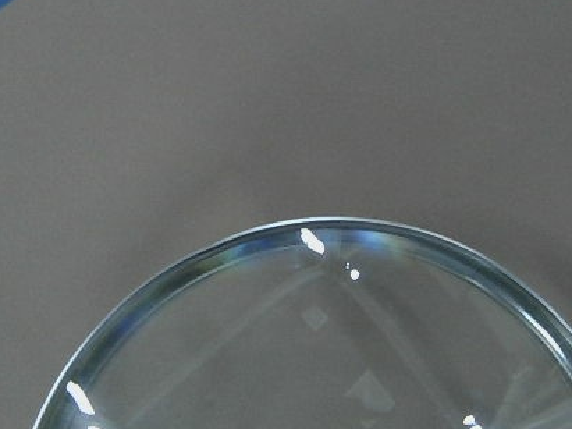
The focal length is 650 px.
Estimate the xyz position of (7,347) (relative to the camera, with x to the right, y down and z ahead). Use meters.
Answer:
(-0.097, 0.046, 0.231)

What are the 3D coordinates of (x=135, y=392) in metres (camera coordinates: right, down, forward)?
(-0.051, 0.060, 0.223)

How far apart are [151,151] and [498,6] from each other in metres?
0.140

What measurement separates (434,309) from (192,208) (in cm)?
9.3

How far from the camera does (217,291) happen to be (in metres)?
0.225

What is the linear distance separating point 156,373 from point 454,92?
14.6 cm

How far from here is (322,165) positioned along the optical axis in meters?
0.235

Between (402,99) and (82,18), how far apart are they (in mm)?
121

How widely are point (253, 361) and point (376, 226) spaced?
63mm

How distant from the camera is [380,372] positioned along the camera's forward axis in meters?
0.226

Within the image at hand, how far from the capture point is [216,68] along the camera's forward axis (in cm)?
23.6

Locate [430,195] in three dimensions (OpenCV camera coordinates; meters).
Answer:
(0.053, -0.007, 0.235)

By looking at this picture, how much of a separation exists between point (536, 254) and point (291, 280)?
3.55 inches

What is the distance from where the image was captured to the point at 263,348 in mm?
225

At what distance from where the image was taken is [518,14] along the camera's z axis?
0.238m

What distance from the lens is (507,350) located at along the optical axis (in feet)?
0.738

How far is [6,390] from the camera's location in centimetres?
23.1

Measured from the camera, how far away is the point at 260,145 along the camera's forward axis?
0.235m
